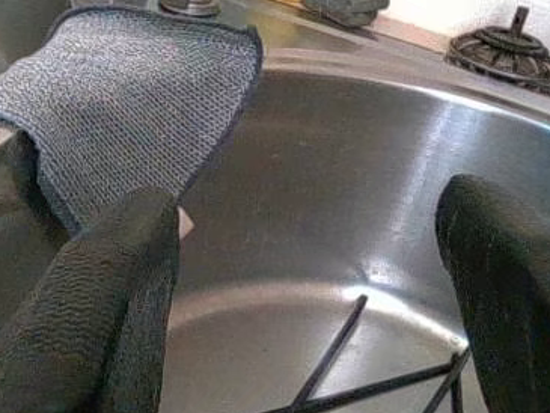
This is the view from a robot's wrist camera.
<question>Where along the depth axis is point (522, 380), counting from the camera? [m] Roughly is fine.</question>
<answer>0.07 m.</answer>
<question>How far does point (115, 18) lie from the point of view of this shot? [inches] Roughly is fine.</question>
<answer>13 in.</answer>
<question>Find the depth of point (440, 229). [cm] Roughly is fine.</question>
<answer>10 cm.</answer>
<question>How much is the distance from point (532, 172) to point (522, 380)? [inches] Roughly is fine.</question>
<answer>13 in.</answer>
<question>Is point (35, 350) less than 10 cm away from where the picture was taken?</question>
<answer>Yes.</answer>
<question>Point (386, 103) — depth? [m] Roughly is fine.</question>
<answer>0.37 m.</answer>
